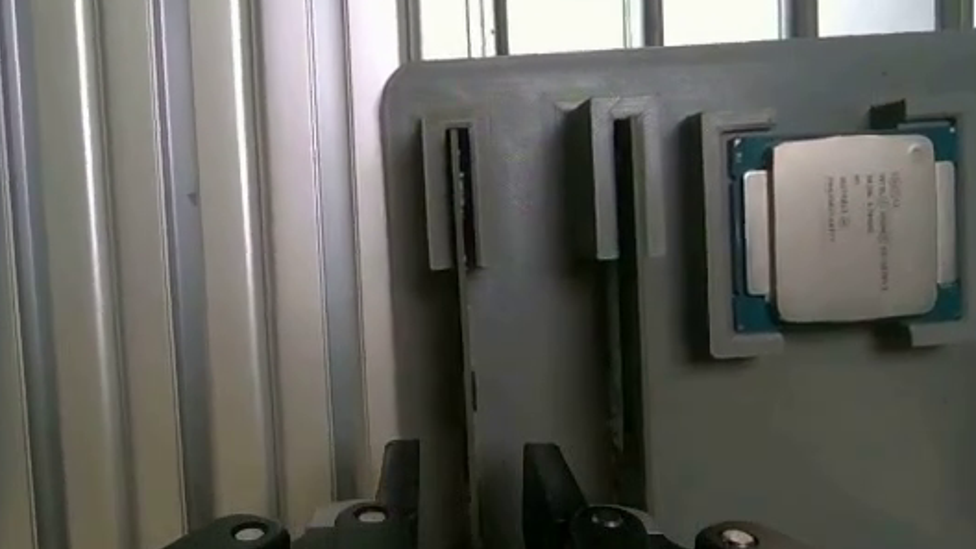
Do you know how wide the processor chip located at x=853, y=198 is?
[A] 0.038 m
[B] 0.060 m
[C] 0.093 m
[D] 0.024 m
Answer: A
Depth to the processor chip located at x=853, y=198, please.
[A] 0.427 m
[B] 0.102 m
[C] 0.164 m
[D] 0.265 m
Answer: C
